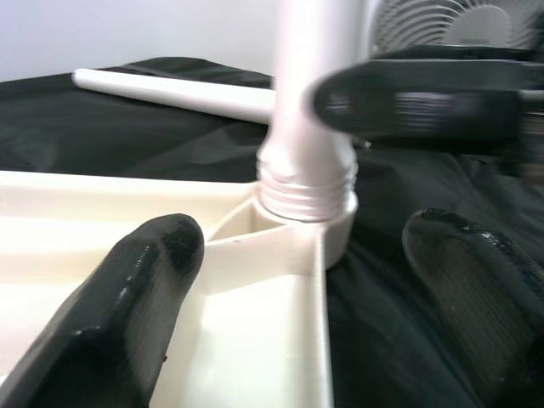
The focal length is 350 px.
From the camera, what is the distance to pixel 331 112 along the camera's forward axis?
4.14 inches

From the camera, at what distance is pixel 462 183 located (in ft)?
0.763

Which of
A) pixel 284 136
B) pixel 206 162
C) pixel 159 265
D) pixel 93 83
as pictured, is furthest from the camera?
pixel 93 83

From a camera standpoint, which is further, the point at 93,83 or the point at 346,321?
the point at 93,83

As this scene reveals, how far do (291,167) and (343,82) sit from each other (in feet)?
0.162

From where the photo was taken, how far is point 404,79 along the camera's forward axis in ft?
0.289

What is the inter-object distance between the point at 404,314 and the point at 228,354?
0.248ft

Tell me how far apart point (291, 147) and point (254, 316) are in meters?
0.076

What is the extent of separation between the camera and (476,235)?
7.4 cm

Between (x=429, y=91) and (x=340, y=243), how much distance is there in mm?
95

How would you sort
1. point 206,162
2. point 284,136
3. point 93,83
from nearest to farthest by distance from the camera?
point 284,136
point 206,162
point 93,83

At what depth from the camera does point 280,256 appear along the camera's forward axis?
15.9 centimetres

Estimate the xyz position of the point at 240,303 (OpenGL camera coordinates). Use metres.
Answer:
(-0.016, -0.045, -0.157)

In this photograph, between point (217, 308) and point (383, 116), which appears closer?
point (383, 116)

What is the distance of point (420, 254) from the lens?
0.089m

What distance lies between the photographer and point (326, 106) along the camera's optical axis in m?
0.106

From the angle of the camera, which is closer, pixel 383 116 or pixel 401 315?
pixel 383 116

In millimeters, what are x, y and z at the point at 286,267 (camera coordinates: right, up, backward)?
(5, -30, -162)

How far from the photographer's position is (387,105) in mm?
91

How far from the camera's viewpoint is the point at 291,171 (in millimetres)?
144

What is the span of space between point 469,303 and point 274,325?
9.4cm

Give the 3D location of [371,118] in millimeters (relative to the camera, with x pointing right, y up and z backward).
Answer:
(26, 24, -96)

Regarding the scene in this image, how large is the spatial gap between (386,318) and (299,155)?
0.078 m
